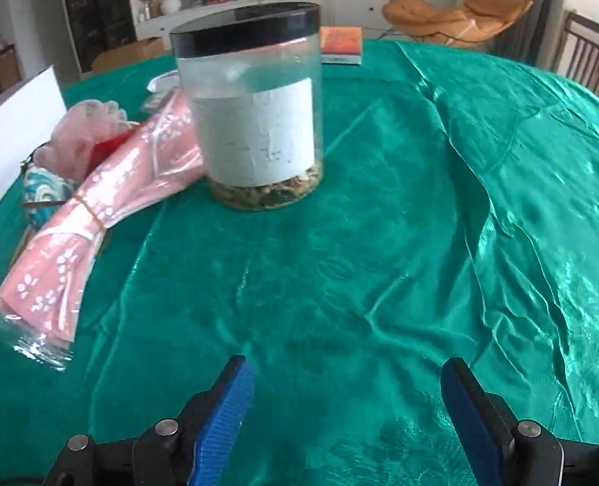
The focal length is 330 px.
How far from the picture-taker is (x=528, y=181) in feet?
0.734

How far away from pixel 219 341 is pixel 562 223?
248 mm

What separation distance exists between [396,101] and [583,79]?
218.9 centimetres

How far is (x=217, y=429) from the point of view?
78 mm

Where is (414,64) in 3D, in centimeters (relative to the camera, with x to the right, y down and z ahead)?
(15.4, -26.2, 40.7)

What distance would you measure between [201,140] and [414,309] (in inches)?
6.03

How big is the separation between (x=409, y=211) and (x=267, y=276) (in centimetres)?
9.9

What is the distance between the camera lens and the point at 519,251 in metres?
0.174

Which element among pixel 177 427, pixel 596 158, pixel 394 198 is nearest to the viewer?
pixel 177 427

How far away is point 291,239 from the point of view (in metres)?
0.194

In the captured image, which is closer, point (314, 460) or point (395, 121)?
point (314, 460)

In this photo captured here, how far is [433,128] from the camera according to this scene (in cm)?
27.4

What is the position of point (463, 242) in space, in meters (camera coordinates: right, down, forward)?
(0.098, -0.002, 0.182)

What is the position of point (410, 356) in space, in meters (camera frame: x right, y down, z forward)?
(0.050, 0.052, 0.139)

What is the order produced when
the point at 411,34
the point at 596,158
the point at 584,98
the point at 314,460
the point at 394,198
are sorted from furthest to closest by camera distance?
1. the point at 411,34
2. the point at 584,98
3. the point at 596,158
4. the point at 394,198
5. the point at 314,460

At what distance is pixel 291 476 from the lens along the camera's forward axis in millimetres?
109

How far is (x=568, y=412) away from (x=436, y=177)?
18.1 centimetres

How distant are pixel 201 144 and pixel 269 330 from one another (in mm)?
117

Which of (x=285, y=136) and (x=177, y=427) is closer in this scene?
(x=177, y=427)

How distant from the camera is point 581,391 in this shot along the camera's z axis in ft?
0.365

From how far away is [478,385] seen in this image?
0.264 feet

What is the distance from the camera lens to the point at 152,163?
0.187m

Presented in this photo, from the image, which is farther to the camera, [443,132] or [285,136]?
[443,132]
